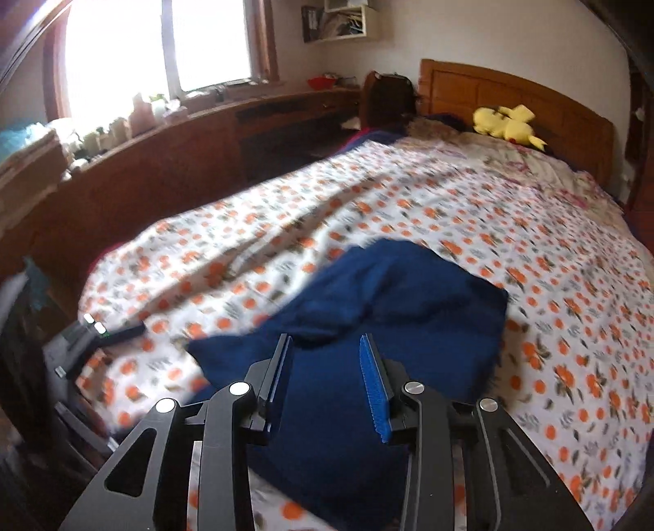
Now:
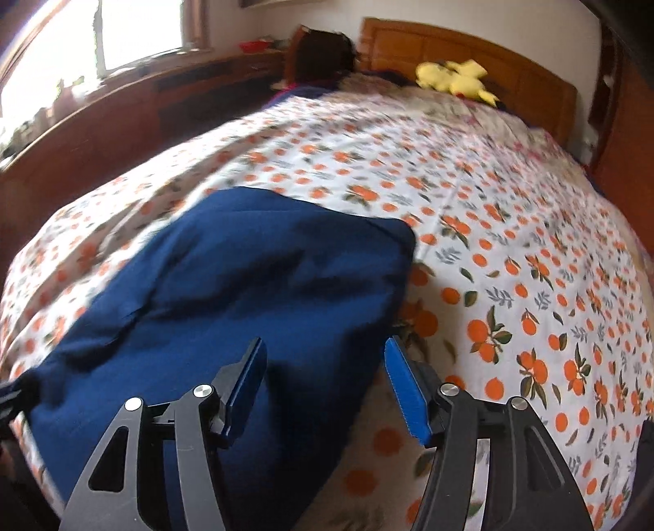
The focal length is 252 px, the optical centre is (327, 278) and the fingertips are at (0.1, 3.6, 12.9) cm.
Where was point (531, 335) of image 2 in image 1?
[564, 355]
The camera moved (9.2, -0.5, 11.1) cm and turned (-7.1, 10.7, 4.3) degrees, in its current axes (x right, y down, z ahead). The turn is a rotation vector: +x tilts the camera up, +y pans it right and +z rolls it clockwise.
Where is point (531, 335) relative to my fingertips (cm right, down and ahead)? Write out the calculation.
Same point in image 1: (564, 355)
Lens distortion: too large to triangulate
Estimated depth ≈ 19.4 cm
Right of the camera ≈ 21.3 cm
Down from the camera ≈ 6.1 cm
From the fingertips = (right, down, depth) − fingertips = (21.3, 6.1, 19.4) − (0.1, 3.6, 12.9) = (21.2, 2.5, 6.5) cm
Between the fingers? no
